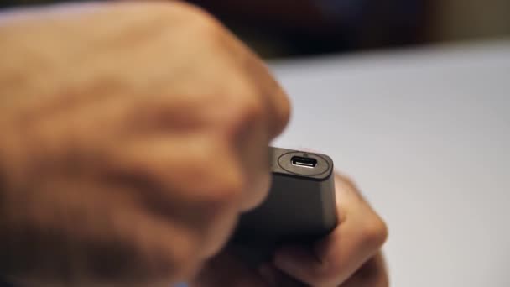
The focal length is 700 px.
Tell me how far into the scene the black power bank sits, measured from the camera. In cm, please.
24 cm.
